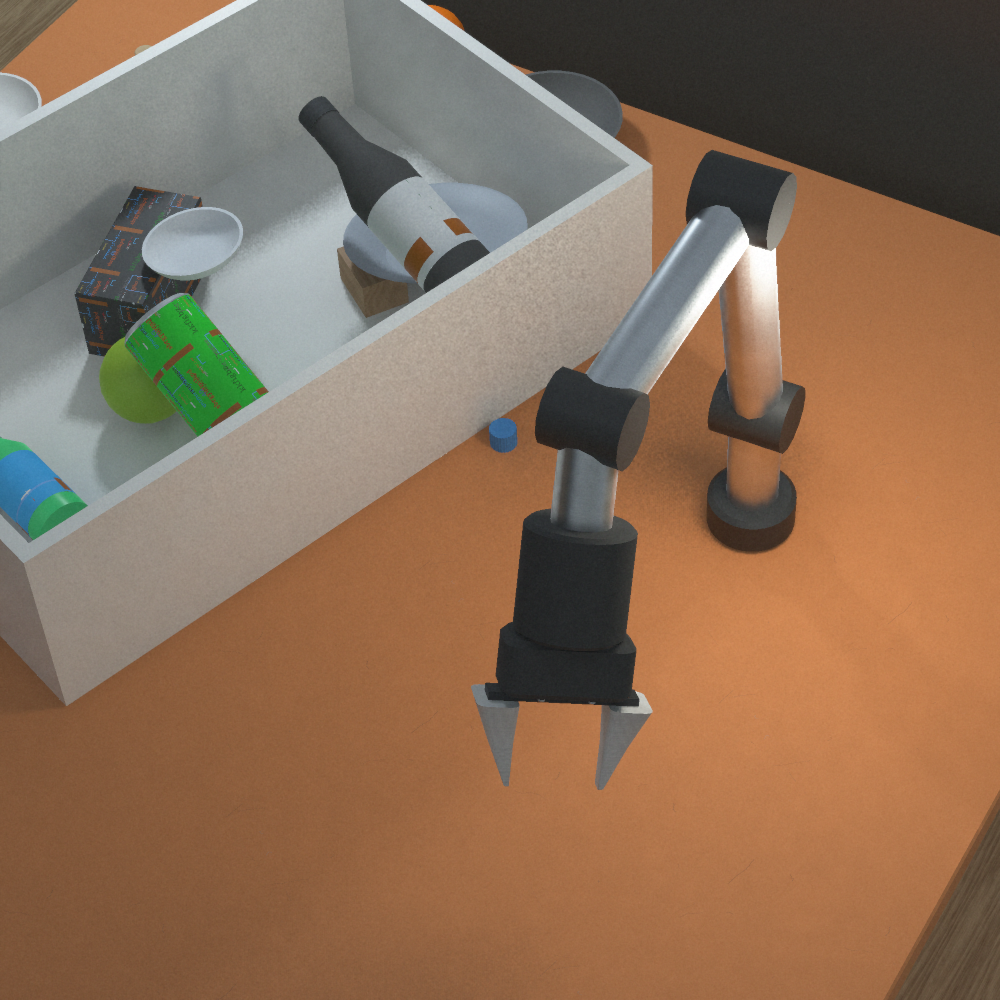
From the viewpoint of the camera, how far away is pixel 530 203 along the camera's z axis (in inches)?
83.56

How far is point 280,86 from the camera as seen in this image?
2200 mm

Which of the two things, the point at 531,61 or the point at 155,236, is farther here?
the point at 531,61

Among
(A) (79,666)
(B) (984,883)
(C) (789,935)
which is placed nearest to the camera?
(C) (789,935)

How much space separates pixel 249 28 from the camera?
2.132 m

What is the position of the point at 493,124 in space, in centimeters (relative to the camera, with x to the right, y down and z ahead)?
(-0.6, -32.0, 209.9)

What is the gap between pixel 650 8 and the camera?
2355 mm

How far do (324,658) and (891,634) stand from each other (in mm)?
429

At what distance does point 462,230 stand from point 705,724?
451 millimetres

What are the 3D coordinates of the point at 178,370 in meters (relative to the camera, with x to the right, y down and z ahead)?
(-0.250, -0.101, 1.921)

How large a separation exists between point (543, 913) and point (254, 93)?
83.5 cm

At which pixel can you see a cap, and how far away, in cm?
(503, 435), 198.7 cm

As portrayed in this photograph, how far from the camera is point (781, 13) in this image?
2272 mm

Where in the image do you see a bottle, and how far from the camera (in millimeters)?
[394,200], 1980 millimeters

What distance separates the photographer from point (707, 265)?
1.590m

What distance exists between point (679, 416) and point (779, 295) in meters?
0.164

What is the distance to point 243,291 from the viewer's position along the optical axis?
2.126m

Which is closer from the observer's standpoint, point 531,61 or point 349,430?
point 349,430

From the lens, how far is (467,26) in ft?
8.226
